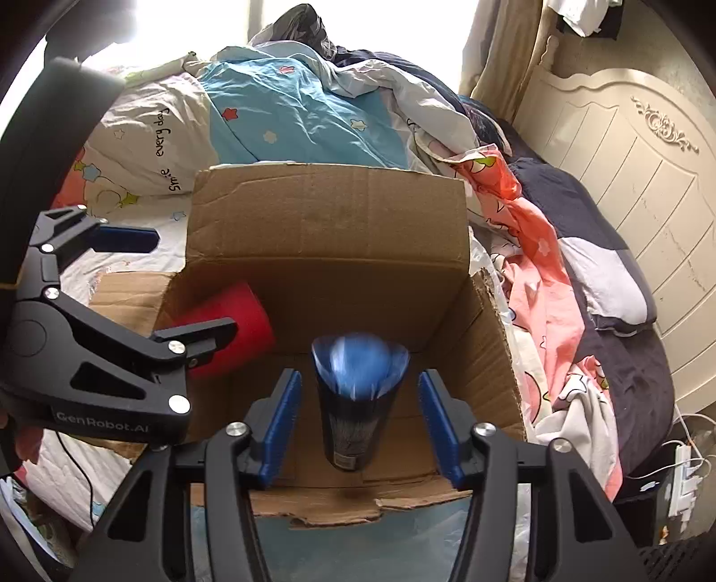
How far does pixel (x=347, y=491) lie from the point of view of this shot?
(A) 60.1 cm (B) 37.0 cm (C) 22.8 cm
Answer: C
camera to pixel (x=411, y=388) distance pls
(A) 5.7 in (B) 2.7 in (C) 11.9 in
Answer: C
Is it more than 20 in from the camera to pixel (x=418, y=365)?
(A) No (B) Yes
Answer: A
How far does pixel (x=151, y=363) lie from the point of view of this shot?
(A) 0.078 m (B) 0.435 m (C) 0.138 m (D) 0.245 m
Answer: A
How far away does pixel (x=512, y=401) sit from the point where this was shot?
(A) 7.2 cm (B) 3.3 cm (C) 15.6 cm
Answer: C
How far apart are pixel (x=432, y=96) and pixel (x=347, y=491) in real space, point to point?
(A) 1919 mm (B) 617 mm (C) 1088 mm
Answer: B
